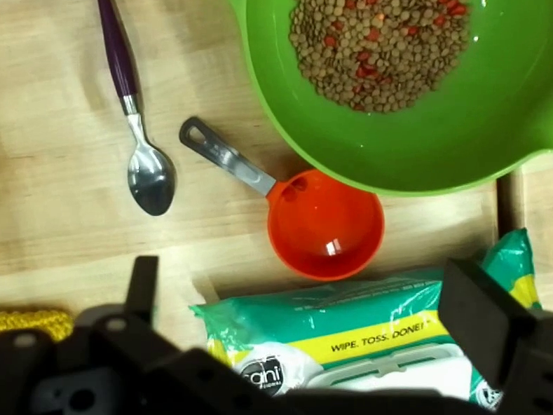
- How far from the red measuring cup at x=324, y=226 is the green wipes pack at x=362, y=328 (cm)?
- Around 7cm.
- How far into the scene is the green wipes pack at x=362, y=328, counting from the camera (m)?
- Around 0.36m.
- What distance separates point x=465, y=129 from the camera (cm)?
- Around 34cm.
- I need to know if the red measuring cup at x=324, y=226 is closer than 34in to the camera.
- Yep.
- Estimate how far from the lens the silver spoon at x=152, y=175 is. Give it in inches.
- Around 14in.
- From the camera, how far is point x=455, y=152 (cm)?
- Around 32cm.
